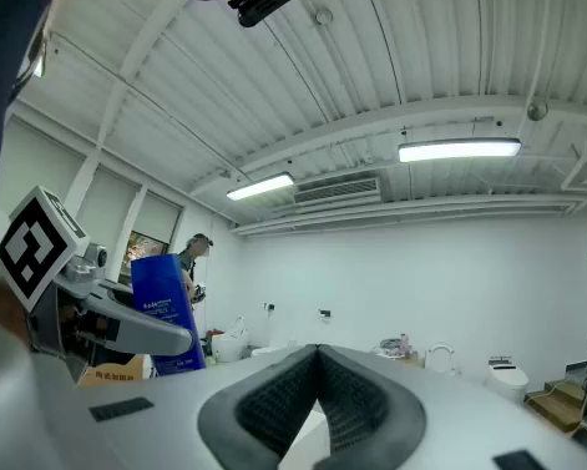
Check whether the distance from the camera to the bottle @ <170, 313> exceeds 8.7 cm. Yes.
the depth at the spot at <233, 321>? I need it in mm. The z-distance from the camera to the spot at <233, 321> is 3729 mm.
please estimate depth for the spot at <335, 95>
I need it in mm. From where the picture was taken, the spot at <335, 95> is about 1488 mm away.
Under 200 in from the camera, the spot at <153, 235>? Yes.
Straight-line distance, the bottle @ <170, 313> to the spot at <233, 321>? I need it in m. The distance separating the bottle @ <170, 313> and the spot at <233, 321> is roughly 4.142 m.
